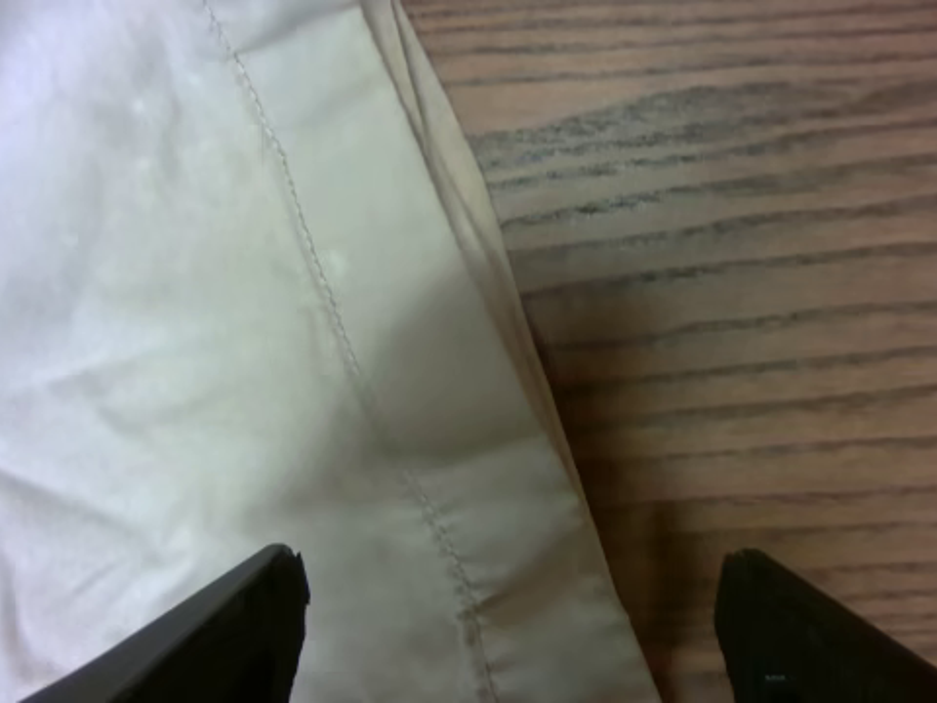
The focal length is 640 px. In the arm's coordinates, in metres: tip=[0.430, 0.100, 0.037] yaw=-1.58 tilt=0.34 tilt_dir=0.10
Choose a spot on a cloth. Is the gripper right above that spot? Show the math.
Cloth: pixel (217, 372)
Where the gripper would land: (517, 495)
Offset right in the picture: about -0.066 m
Offset up in the picture: about 0.025 m
Picture right, in the arm's axes = (cos(yaw), sin(yaw)) = (cos(-1.58), sin(-1.58)) = (-0.009, -1.000)
Picture up, in the arm's axes = (-sin(yaw), cos(yaw)) = (1.000, -0.009)
Move = offset right * picture right + offset up * picture up = -0.066 * (-0.009, -1.000) + 0.025 * (1.000, -0.009) = (0.026, 0.066) m
Target = tip + move = (0.430, 0.100) + (0.026, 0.066) = (0.456, 0.166) m
Length of the move = sqrt(0.026^2 + 0.066^2) = 0.071 m
Lined up (within 0.02 m)? 0.071 >= 0.02, so no
